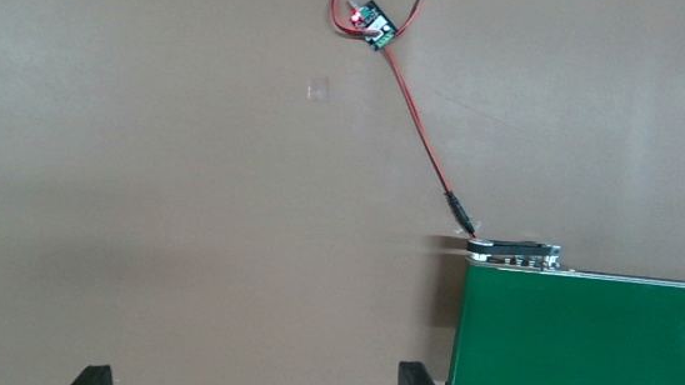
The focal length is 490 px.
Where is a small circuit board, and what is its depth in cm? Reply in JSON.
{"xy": [366, 16], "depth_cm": 55.7}
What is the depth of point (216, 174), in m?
0.580
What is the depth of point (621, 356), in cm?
55.5
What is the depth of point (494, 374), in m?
0.552
